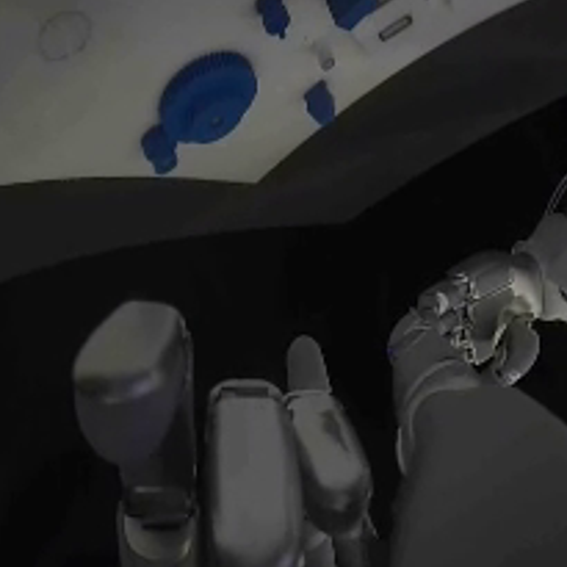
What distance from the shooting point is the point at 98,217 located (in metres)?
0.297

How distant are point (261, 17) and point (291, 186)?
28.6 centimetres

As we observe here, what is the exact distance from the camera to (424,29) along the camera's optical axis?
257 mm

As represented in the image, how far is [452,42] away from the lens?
0.973 feet

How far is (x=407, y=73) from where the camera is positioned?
0.331m

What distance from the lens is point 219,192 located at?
0.396 m

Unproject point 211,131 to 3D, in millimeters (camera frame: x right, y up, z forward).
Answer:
(-49, 79, 247)

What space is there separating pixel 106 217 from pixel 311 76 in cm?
18.1

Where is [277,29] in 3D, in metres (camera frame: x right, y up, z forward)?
(-0.009, 0.108, 0.193)

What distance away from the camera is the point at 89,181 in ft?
0.829

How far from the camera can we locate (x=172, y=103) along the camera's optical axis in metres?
0.218

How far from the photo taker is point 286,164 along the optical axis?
16.39 inches

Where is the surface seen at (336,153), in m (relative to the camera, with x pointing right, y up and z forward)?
(0.058, 0.126, 0.451)

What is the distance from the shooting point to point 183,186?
0.342 metres
